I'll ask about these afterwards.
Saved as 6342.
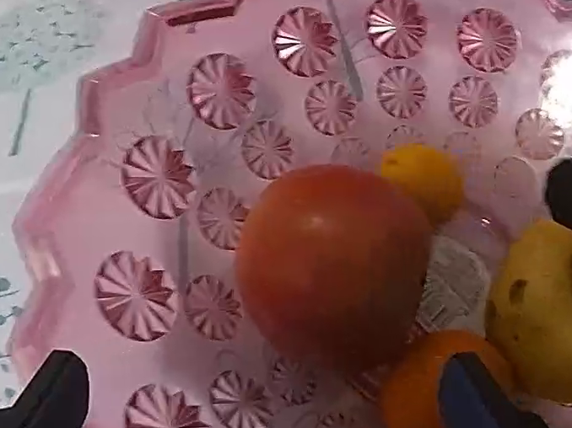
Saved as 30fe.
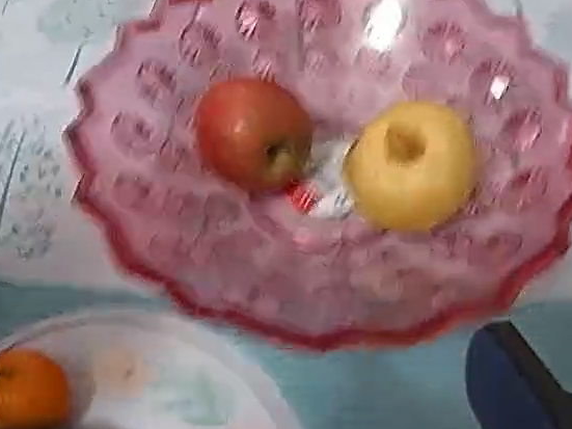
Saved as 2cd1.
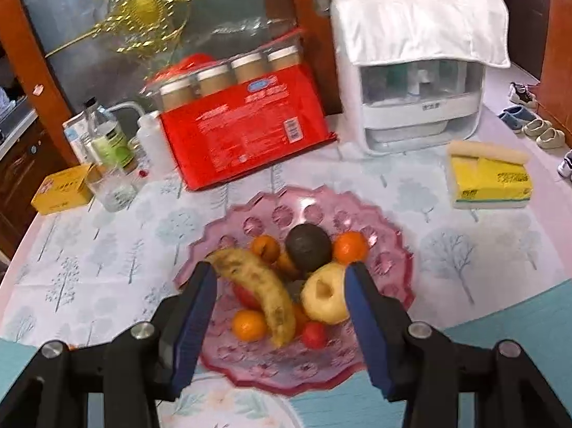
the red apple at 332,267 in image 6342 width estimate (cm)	6
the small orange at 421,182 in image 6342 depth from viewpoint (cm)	19
